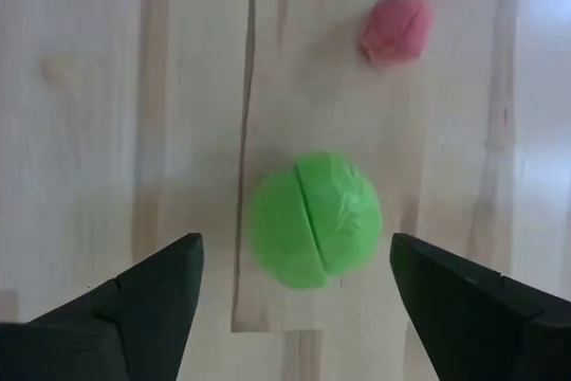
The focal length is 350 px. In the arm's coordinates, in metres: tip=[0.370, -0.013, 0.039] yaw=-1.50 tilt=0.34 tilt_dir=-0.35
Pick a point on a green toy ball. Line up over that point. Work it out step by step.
Green toy ball: pixel (314, 225)
Going straight down, the gripper lands at: (301, 244)
Offset right in the image ≈ 0.003 m
Offset up in the image ≈ 0.006 m
Image right, in the arm's axes = (cos(yaw), sin(yaw)) = (cos(-1.50), sin(-1.50)) = (0.071, -0.997)
Image up, in the arm's axes = (-sin(yaw), cos(yaw)) = (0.997, 0.071)
Move = offset right * image right + offset up * image up = 0.003 * (0.071, -0.997) + 0.006 * (0.997, 0.071) = (0.006, -0.003) m
Goal = tip + move = (0.370, -0.013) + (0.006, -0.003) = (0.376, -0.016) m
Distance to move = sqrt(0.006^2 + (-0.003)^2) = 0.007 m
Lined up to begin with (within 0.02 m)? 0.007 < 0.02, so yes
